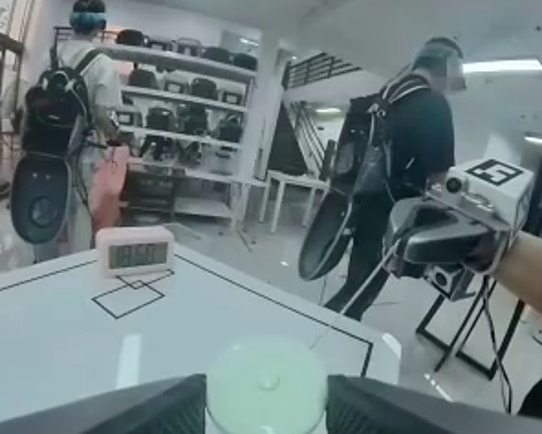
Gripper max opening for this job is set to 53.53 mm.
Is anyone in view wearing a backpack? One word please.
Yes
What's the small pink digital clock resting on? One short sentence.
The pink clock is on the white table.
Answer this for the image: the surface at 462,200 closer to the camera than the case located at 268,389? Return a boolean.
False
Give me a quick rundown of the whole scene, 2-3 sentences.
A white table with black line markings is in front, with a small pink digital clock on it and a round pale green object at the gripper. Two people wearing backpacks stand beyond it, and a hand-held device with a black-and-white marker is on the right. Behind them are white shelves full of dark equipment and a staircase.
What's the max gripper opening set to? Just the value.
53.53 mm
